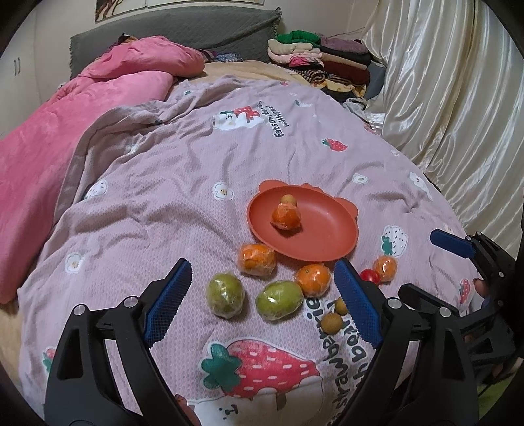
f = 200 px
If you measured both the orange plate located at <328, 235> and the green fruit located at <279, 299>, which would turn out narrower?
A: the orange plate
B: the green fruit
B
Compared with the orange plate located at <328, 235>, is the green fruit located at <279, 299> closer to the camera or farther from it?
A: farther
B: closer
B
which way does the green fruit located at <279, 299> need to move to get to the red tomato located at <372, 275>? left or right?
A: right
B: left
A
